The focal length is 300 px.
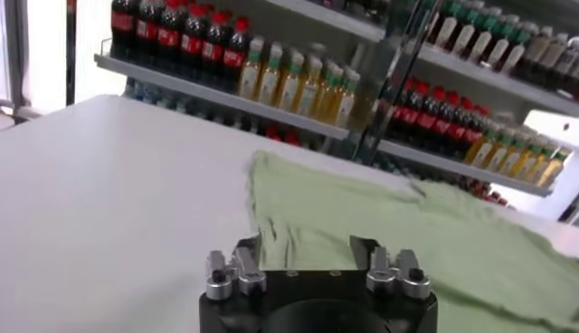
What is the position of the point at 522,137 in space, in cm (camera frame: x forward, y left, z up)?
(120.7, -95.1, 14.0)

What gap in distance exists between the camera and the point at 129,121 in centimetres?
44.8

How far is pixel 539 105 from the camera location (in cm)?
146.6

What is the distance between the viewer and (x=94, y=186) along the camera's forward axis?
300 mm

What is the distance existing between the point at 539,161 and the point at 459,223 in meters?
1.078

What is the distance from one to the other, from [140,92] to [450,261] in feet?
3.950

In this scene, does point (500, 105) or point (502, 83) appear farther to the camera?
point (500, 105)

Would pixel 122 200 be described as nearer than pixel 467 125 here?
Yes

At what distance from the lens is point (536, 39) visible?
109.0cm

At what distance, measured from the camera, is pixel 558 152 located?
126.9 cm

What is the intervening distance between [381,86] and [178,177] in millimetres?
809

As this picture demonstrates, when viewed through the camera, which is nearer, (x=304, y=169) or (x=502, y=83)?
(x=304, y=169)

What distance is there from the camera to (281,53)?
1024 mm

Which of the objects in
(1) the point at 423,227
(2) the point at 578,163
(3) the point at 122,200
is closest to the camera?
(3) the point at 122,200

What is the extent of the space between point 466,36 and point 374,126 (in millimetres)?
473

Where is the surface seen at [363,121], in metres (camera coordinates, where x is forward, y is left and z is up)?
(1.039, -0.256, 0.172)

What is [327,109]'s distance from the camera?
110.4 cm

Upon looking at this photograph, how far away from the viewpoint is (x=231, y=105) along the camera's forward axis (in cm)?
105.0

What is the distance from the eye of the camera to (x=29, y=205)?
25.2 cm

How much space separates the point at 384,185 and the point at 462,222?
0.144 m

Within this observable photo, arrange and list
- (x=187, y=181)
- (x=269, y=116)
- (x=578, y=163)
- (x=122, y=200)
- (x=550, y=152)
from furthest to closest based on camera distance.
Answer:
(x=578, y=163), (x=550, y=152), (x=269, y=116), (x=187, y=181), (x=122, y=200)

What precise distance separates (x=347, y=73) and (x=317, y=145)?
0.333 m

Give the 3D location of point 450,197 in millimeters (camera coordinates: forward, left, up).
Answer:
(584, -316, -52)
